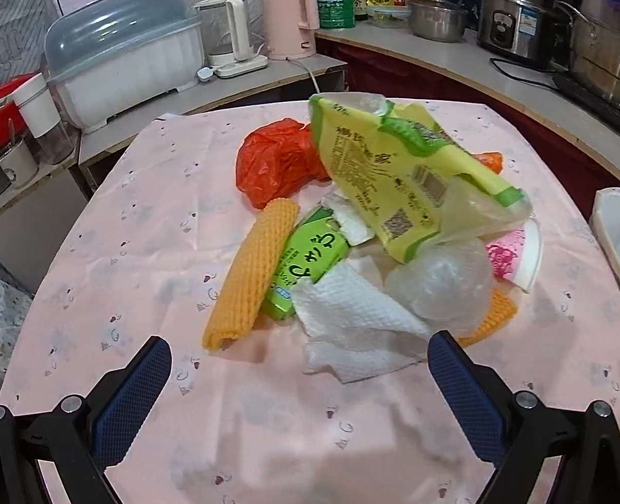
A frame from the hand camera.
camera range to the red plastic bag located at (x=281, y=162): 30.5 cm
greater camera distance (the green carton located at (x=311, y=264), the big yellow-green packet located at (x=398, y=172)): the green carton
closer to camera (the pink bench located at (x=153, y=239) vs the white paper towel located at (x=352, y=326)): the white paper towel
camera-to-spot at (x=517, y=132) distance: 41.4 cm
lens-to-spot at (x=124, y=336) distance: 24.2 cm
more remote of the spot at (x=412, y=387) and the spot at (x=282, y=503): the spot at (x=412, y=387)
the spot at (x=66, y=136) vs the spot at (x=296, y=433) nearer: the spot at (x=296, y=433)
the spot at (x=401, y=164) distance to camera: 19.4 cm
